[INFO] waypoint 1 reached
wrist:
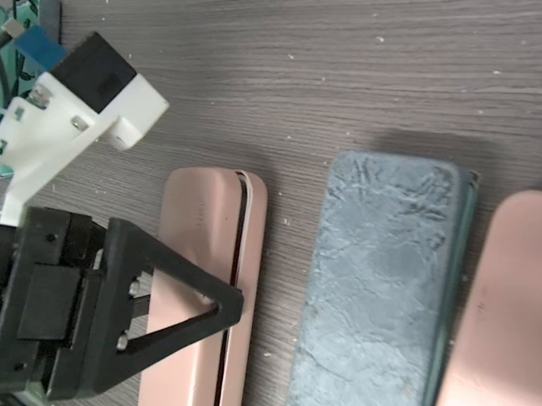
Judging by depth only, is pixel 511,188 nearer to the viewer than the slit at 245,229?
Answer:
yes
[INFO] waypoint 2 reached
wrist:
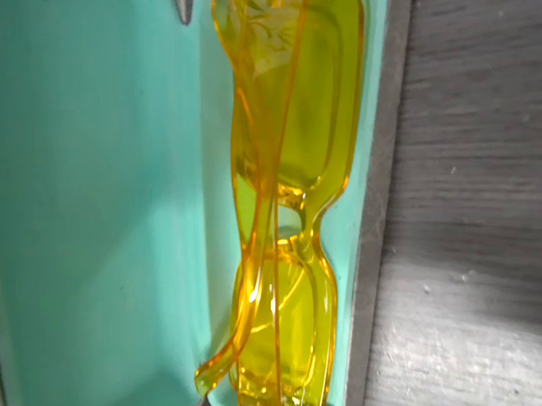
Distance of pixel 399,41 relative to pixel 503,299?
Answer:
8 cm
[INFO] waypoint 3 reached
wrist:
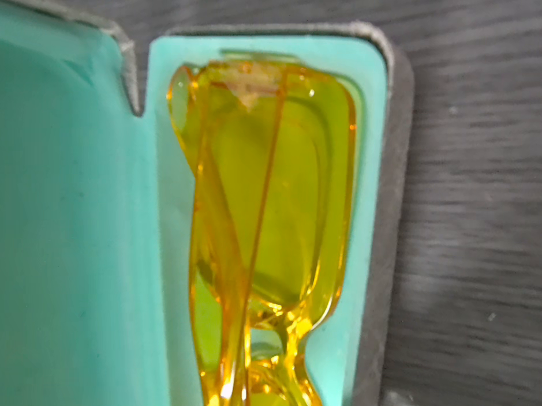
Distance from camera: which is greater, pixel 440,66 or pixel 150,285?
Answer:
pixel 150,285
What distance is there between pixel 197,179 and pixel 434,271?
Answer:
6 cm
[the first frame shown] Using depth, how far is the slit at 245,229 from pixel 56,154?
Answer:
9 cm
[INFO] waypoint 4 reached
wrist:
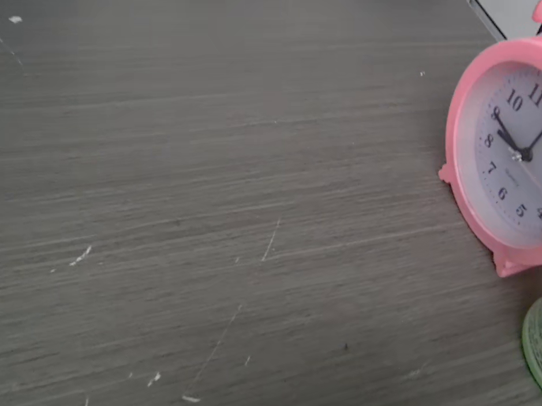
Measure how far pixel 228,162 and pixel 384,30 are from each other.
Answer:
20 cm
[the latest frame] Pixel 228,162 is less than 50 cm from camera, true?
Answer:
yes
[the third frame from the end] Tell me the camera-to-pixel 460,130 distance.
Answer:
10 cm
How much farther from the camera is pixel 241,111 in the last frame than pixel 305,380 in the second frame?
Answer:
15 cm
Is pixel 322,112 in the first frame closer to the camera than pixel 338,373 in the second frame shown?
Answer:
no
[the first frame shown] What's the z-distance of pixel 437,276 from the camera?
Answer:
15 cm
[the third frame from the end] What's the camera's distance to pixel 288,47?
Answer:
10 cm
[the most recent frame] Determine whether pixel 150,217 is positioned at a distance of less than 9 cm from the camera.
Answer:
no
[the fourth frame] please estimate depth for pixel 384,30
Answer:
35 cm
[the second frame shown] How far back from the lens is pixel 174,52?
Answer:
14 cm
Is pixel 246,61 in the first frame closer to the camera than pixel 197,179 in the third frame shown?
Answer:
no
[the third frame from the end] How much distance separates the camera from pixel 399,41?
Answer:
10 cm
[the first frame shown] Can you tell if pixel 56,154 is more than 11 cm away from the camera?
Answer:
yes
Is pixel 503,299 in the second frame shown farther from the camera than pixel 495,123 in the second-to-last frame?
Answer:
yes
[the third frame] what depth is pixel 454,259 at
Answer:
8 cm
